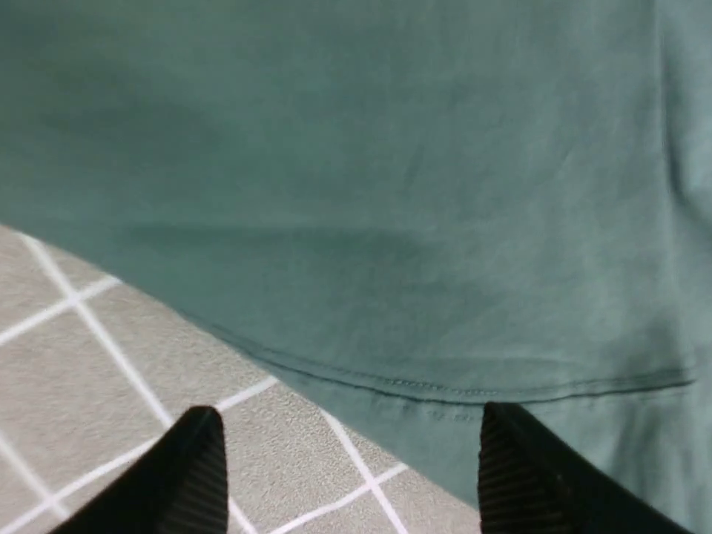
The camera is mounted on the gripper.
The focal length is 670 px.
what's the real distance the surface at (453, 299) to the surface at (48, 480)
about 130 millimetres
The surface at (453, 299) — depth?
about 196 millimetres
Find the distance between the surface at (95, 24) and the camera.
about 156 millimetres
The surface at (641, 504) further away than the surface at (48, 480)?
no
Tell me how far into the scene the surface at (602, 410) sits, measured from the camera.
about 219 millimetres
Range to the surface at (0, 274)?
about 175 millimetres
What distance is the surface at (541, 61) from the camera at?
about 181 millimetres
